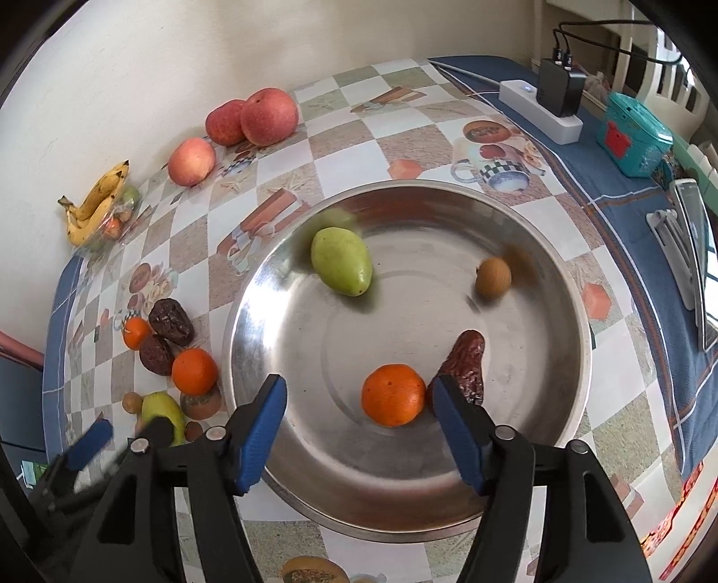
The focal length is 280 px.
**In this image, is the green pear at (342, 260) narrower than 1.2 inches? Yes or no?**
no

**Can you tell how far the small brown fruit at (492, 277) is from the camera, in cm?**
About 15.9 centimetres from the camera.

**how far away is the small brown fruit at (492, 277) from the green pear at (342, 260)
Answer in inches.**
Estimated: 3.8 inches.

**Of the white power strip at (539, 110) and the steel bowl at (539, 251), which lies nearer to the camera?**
That's the steel bowl.

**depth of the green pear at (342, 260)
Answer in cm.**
It's 17.4 centimetres away.

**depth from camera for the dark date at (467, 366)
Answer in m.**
Its depth is about 0.140 metres.

